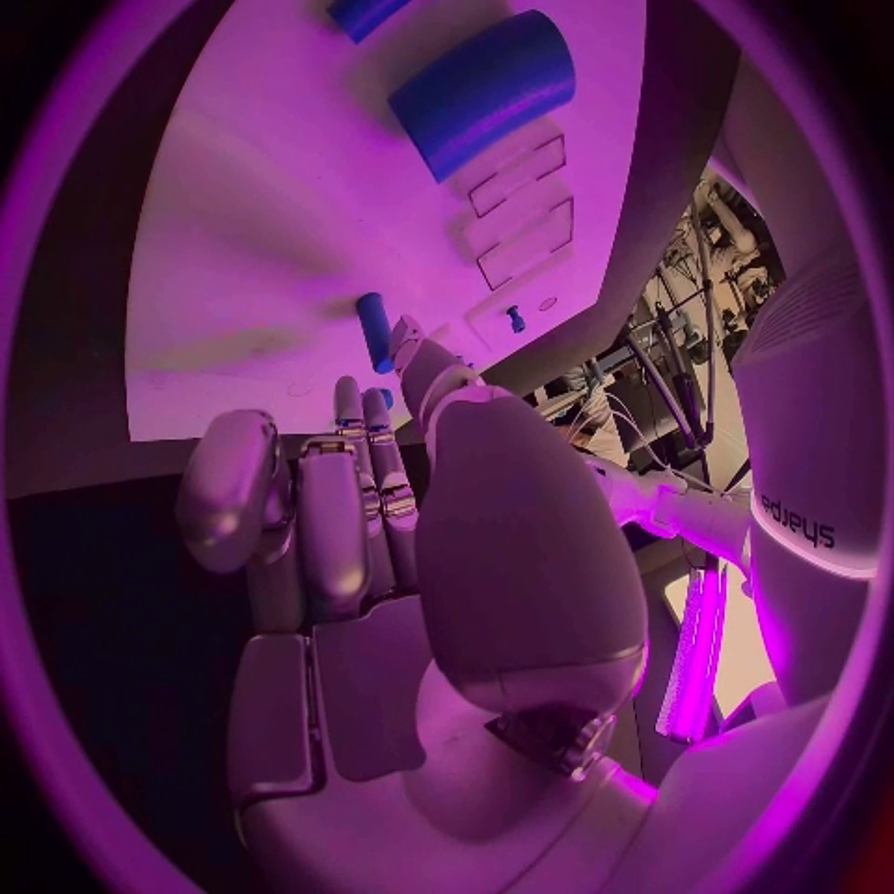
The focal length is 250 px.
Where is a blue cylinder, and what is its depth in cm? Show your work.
Position in the image: (371, 308)
Opposite edges: (367, 293), (388, 370)
Size in pixels = √((388 − 367)² + (370 − 293)²) = 80 px
Physical size ≈ 4.5 cm
Depth = focal length × physical size ÷ size in pixels = 250 × 4.5 ÷ 80 = 14.1 cm
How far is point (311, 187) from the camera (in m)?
0.077
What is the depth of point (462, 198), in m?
0.114
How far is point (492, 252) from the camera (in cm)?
13.8
